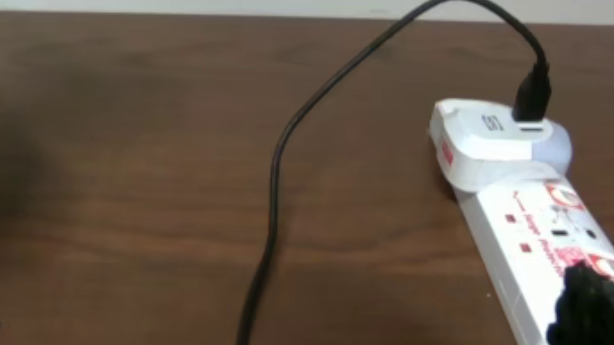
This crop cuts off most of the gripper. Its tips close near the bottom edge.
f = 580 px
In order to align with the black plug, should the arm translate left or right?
right

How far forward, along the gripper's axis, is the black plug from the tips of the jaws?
about 23.0 centimetres

